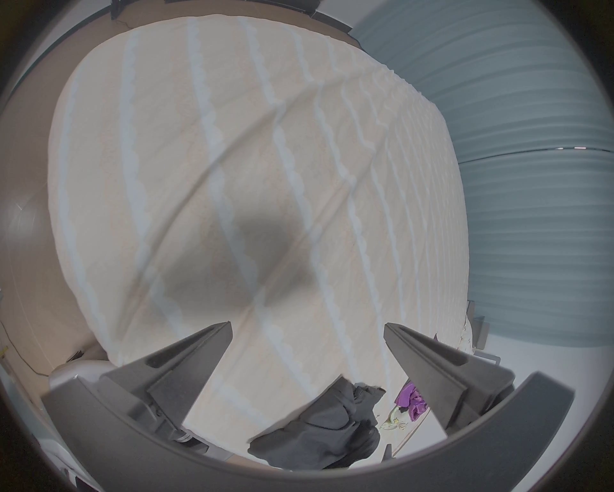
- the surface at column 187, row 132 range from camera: 0.11 m
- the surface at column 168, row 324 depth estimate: 0.11 m
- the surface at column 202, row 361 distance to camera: 0.06 m
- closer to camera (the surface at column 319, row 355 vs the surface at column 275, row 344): the surface at column 275, row 344
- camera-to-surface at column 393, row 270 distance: 0.27 m
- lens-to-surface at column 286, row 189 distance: 0.16 m
